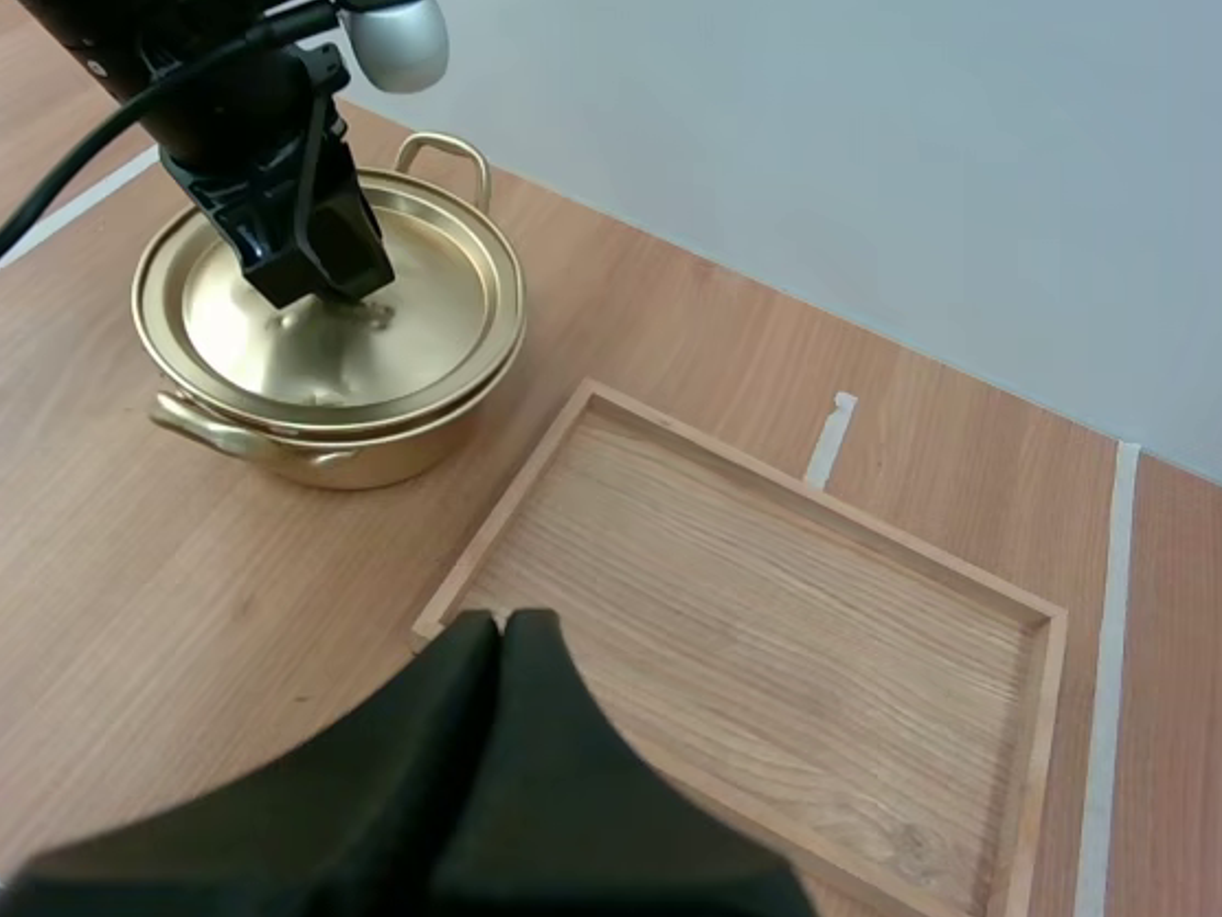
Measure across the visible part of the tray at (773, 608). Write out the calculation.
Real size: about 25.9 cm
Edge pixels: (475, 536), (1041, 813)
Size in the image = sqrt((1041 - 475)^2 + (813 - 536)^2) = 630 px
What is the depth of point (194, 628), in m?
0.356
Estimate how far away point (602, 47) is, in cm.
46.8
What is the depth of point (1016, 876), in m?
0.323
